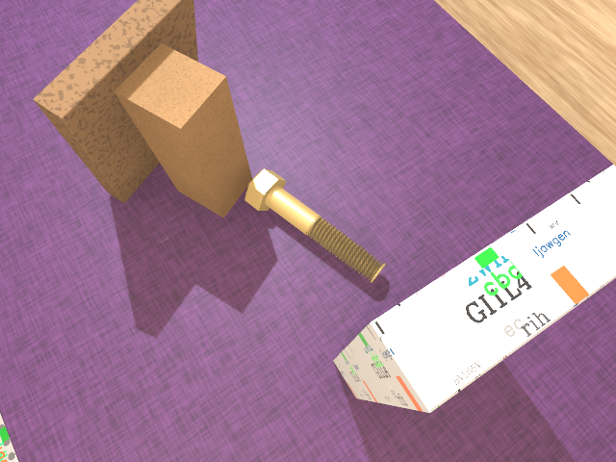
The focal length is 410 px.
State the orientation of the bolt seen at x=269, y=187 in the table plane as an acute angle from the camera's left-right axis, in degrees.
38 deg
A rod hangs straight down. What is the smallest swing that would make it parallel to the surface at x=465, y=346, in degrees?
90 deg
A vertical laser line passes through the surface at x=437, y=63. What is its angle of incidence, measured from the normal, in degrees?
0 deg
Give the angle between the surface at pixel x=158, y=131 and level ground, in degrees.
90 deg
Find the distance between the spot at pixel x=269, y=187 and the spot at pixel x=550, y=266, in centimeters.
22.6 centimetres
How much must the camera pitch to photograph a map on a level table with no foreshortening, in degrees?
21 deg
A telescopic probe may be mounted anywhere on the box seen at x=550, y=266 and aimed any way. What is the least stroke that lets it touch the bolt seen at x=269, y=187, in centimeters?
3.2 centimetres
